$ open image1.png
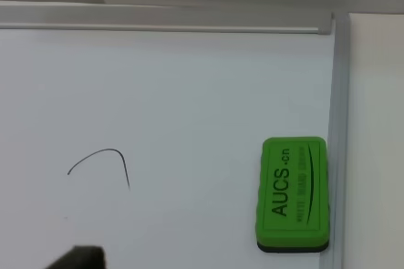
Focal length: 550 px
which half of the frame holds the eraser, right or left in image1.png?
right
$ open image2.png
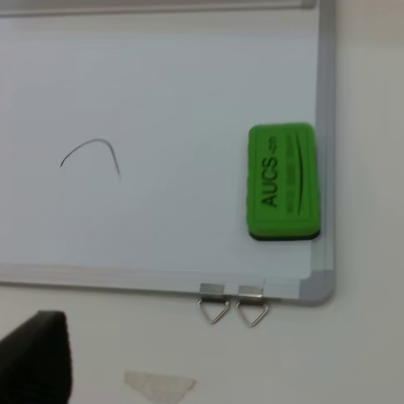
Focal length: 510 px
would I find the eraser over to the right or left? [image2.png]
right
